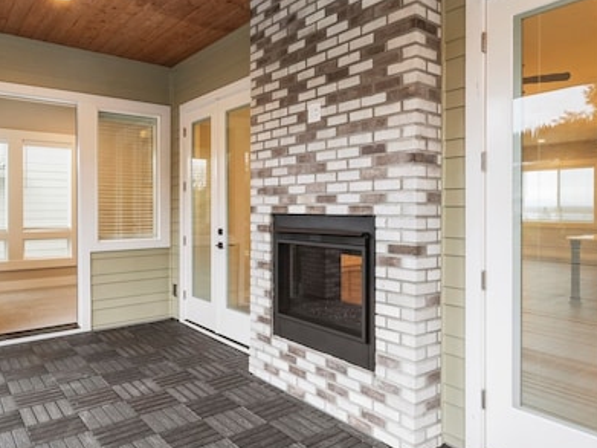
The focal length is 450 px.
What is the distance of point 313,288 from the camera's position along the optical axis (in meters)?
3.26

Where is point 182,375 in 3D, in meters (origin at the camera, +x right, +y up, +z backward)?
(-0.94, -1.21, -3.66)

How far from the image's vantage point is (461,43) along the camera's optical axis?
2.50 m

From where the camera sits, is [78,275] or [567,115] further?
[78,275]

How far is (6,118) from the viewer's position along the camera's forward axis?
694 centimetres

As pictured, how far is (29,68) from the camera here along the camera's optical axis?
176 inches

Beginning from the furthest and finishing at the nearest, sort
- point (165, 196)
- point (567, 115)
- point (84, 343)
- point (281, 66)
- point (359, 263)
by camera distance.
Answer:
1. point (165, 196)
2. point (84, 343)
3. point (281, 66)
4. point (359, 263)
5. point (567, 115)

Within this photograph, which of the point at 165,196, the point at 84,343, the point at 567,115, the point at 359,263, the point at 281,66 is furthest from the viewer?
the point at 165,196

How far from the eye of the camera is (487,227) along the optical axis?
242cm

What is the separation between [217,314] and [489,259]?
2.97m

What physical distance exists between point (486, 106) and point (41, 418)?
3307 mm

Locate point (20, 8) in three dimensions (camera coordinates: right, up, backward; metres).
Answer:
(-2.41, 1.87, -3.76)

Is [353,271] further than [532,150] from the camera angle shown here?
Yes

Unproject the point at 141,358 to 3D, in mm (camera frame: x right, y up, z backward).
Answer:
(-1416, -1198, -4048)

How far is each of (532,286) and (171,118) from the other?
441 centimetres

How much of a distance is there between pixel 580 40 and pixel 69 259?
25.6 ft

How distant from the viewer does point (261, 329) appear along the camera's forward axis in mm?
3597

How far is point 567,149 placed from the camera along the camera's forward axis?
217 cm

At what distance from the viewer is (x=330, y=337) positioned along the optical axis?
9.84ft

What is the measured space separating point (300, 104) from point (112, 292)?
3.23 meters

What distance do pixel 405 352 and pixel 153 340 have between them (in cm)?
296

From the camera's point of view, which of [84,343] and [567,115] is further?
[84,343]

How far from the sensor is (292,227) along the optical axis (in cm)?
329
